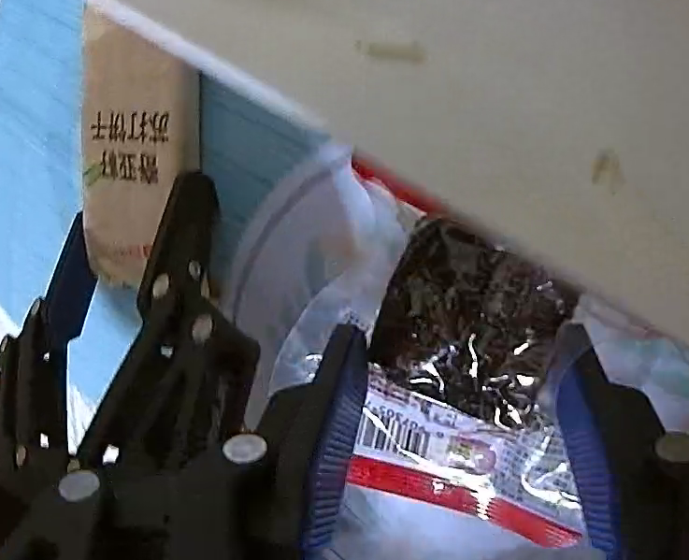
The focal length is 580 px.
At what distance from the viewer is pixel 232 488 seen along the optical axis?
0.251 ft

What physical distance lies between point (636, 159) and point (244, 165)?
0.418 ft

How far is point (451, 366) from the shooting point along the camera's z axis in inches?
4.39

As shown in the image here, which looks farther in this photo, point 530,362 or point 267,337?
point 267,337

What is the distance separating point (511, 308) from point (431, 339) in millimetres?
17

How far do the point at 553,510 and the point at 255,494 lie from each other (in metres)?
0.079

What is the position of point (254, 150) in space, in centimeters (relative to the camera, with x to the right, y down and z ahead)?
(-3.1, -4.3, 19.1)

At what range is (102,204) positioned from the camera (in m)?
0.215

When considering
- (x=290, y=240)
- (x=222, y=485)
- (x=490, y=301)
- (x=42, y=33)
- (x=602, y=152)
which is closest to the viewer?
(x=222, y=485)

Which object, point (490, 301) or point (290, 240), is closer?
point (490, 301)

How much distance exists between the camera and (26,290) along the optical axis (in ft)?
0.969

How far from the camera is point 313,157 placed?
0.593 feet

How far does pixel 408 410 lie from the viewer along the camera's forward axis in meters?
0.121

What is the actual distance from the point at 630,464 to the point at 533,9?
0.117 m

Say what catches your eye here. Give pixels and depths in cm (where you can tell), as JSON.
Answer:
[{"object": "white bin", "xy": [457, 71]}, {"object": "brown pack", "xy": [130, 165], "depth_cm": 20.2}, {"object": "red strip", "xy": [457, 389], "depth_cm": 11.4}]

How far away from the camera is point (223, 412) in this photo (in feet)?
0.491

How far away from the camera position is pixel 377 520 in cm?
21.6

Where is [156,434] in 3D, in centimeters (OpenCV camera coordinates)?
(-5.1, 4.2, 14.5)
